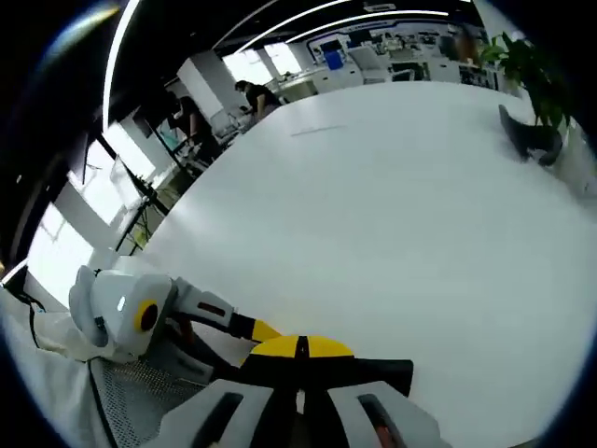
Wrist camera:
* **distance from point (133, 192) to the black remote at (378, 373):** 941 mm
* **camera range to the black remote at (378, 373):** 116 mm
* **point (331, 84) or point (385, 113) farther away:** point (331, 84)
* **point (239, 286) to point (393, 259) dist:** 208 mm
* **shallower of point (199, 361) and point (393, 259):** point (199, 361)
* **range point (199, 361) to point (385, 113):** 643 mm
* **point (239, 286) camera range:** 271 mm
